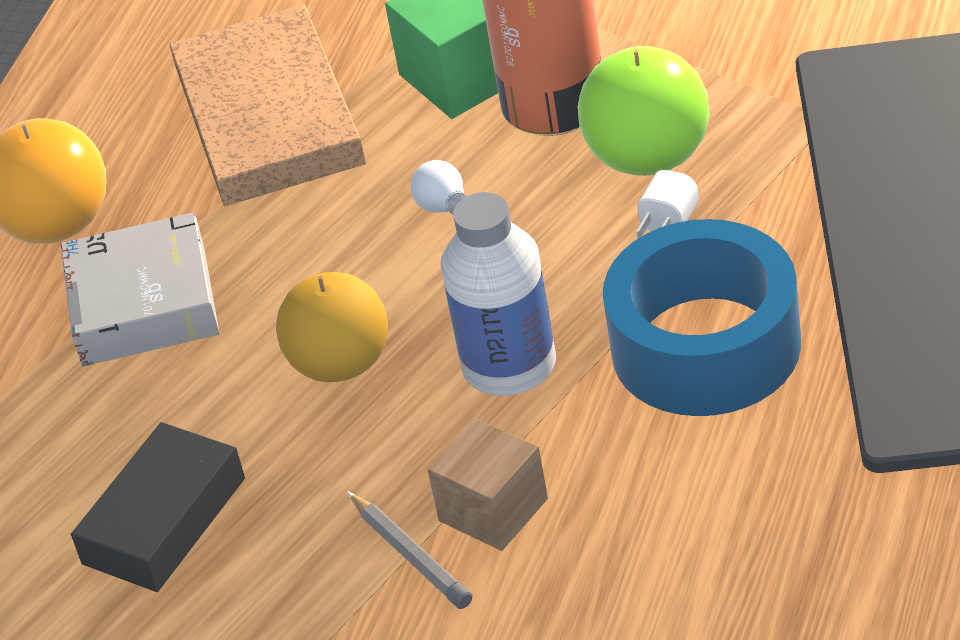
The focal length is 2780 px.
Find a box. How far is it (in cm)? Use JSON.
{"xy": [266, 105], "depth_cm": 173.2}
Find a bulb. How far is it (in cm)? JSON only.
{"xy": [437, 186], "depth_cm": 165.1}
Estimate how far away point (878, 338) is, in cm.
153.5
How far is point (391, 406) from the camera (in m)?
1.565
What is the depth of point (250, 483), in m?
1.538
